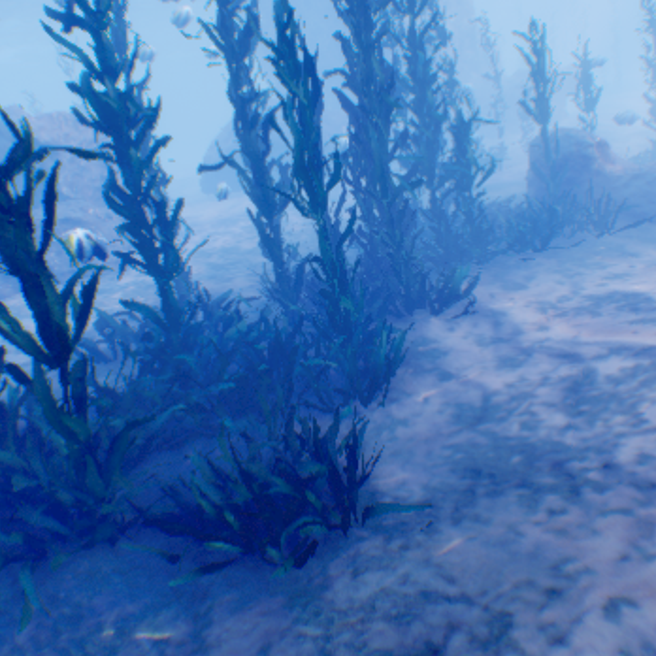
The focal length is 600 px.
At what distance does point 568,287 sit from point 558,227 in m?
3.13

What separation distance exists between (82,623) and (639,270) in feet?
29.1

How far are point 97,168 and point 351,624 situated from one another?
17281mm

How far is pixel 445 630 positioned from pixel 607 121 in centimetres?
3105

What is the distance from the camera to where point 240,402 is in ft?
22.7

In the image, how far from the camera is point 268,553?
16.7ft

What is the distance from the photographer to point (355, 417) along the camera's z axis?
6938mm

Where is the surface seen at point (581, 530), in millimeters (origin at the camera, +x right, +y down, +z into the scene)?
(1626, 1272, 3964)

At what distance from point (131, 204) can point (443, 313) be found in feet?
16.1

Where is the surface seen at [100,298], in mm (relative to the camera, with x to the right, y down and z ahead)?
(-5041, -721, 13581)

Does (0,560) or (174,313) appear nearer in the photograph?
(0,560)

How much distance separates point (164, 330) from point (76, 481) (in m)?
2.53

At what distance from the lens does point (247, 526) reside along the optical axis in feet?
16.6

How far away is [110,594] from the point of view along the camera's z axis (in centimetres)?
508

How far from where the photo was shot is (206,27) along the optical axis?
25.5 feet

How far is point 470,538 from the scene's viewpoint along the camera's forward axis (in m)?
4.37

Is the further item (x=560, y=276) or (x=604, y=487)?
(x=560, y=276)

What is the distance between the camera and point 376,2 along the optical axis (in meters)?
9.31

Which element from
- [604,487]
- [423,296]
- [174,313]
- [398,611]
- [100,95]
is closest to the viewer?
[398,611]

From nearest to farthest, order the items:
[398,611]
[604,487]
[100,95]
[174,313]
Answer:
[398,611] < [604,487] < [100,95] < [174,313]

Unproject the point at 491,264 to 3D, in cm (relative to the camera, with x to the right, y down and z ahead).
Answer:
(308, -123, 1121)

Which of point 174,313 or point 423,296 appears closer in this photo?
point 174,313

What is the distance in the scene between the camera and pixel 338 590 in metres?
4.36
